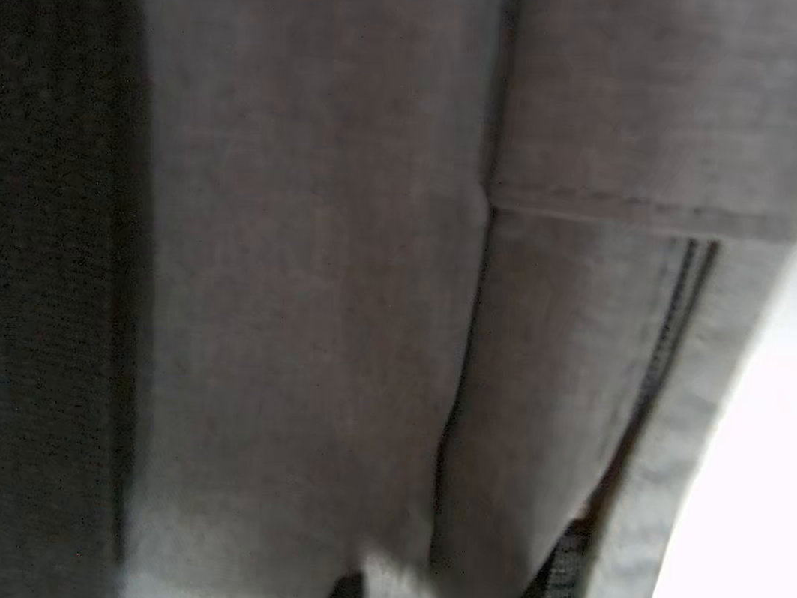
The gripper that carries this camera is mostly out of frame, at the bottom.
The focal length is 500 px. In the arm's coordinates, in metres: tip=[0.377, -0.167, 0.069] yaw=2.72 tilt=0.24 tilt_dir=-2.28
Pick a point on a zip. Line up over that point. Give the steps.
Zip: pixel (671, 320)
Going straight down, the gripper lands at: (414, 576)
Offset right in the image ≈ 0.041 m
Offset up in the image ≈ 0.051 m
Image right, in the arm's axes = (cos(yaw), sin(yaw)) = (cos(2.72), sin(2.72)) = (-0.912, 0.409)
Image up, in the arm's axes = (-sin(yaw), cos(yaw)) = (-0.409, -0.912)
Move = offset right × image right + offset up × image up = 0.041 × (-0.912, 0.409) + 0.051 × (-0.409, -0.912) = (-0.058, -0.030) m
Target = tip + move = (0.377, -0.167) + (-0.058, -0.030) = (0.319, -0.197) m
Distance to move = √((-0.058)² + (-0.030)²) = 0.065 m
Lined up already (within 0.02 m)? 0.065 ≥ 0.02, so no
